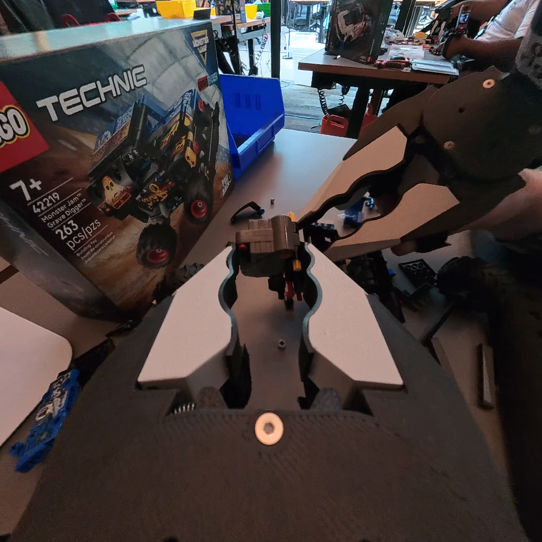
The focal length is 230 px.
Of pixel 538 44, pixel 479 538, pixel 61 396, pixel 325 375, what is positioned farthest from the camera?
pixel 61 396

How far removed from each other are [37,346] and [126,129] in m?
0.208

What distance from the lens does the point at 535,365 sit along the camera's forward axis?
0.176 m

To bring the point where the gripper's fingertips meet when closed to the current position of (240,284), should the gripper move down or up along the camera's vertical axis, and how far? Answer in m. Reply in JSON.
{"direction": "down", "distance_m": 0.030}

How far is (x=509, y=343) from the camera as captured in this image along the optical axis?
19.3 centimetres

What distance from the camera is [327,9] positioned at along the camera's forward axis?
12.889 feet

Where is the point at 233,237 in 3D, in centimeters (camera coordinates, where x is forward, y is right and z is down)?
(30.2, -5.0, -4.4)

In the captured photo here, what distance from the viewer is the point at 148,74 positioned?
0.574 feet

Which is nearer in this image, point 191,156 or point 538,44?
point 538,44

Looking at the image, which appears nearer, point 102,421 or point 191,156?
point 102,421

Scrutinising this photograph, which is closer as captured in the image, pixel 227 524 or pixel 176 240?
pixel 227 524

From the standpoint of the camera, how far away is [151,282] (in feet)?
0.759

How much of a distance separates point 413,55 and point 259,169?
1610mm

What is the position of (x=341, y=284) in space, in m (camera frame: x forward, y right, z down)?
(0.098, 0.030, 0.006)

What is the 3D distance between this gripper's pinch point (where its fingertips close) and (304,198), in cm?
23.1

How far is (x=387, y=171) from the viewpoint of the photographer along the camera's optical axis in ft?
0.508

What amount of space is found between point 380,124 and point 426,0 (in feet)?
17.395

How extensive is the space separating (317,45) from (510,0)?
329.0 centimetres

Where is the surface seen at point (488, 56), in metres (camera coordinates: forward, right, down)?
(1.119, 1.072, -1.058)

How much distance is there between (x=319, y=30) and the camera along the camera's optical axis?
3.941m

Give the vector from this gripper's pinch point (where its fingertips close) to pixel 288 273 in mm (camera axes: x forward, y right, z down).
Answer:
(-1, 12, 17)

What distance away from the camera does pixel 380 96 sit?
1.878m

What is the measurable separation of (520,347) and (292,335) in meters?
0.187

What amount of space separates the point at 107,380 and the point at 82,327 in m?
0.215

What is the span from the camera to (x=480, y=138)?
137mm

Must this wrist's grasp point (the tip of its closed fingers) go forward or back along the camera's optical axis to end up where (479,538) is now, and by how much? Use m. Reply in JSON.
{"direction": "back", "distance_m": 0.115}

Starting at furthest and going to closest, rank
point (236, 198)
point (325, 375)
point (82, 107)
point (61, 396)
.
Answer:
point (236, 198) > point (61, 396) > point (82, 107) > point (325, 375)
